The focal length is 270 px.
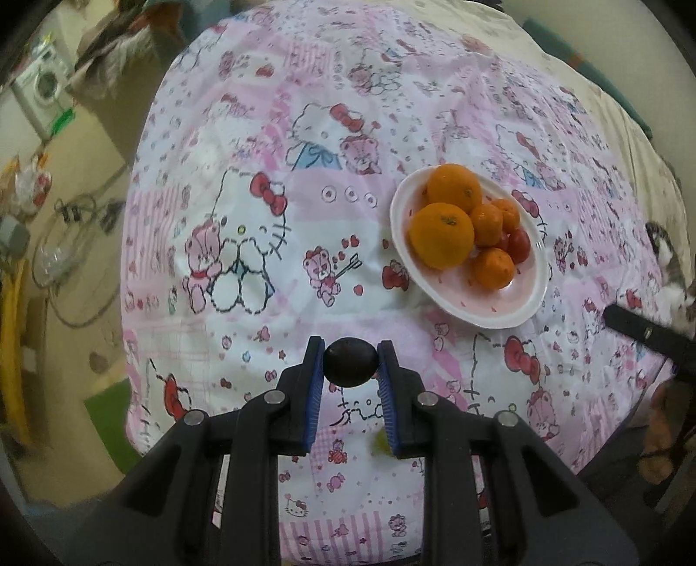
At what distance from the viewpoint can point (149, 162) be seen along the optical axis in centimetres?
23.0

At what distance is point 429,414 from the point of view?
7.0 cm

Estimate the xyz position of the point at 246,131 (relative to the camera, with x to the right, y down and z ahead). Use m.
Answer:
(-0.115, -0.165, 0.251)

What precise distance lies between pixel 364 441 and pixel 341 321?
102mm

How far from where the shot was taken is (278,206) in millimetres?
238

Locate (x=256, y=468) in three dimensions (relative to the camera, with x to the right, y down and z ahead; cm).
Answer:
(-2.2, 4.5, 4.9)

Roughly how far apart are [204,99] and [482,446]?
42.0 cm

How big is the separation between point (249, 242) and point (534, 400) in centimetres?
31.7

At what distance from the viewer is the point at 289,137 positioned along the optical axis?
0.27 metres

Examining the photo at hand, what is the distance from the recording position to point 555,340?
0.24m

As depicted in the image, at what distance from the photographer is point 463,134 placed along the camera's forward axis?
330 mm

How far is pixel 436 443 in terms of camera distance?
0.06 m

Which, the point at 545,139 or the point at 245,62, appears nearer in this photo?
the point at 245,62

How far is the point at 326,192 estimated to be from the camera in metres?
0.25

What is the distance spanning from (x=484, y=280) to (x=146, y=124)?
426 mm

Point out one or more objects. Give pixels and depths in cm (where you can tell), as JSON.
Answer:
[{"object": "cat", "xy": [672, 279]}, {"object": "pink cartoon-print cloth", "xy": [244, 227], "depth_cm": 21.4}, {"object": "washing machine", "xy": [41, 87]}, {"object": "small dark round fruit", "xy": [351, 367], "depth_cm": 11.0}, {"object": "white plate", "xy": [518, 314], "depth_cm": 22.7}]

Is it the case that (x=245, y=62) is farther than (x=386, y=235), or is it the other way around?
(x=245, y=62)

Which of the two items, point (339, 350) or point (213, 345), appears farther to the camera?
point (213, 345)
